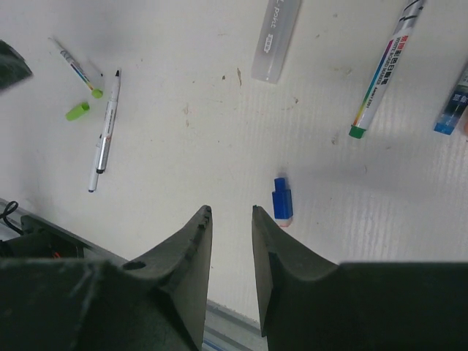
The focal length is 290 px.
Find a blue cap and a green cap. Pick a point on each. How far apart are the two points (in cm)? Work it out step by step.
Blue cap: at (281, 199), depth: about 23.1 cm
Green cap: at (77, 111), depth: about 37.3 cm
Offset across the image: about 26.8 cm
Depth offset = 37.3 - 23.1 = 14.2 cm
Distance = sqrt(offset across the image^2 + depth offset^2) = sqrt(26.8^2 + 14.2^2) = 30.3 cm
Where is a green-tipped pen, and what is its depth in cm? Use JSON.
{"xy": [384, 73], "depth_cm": 18.0}
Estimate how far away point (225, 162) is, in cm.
26.9
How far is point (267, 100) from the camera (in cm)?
23.5
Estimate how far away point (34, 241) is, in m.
0.469
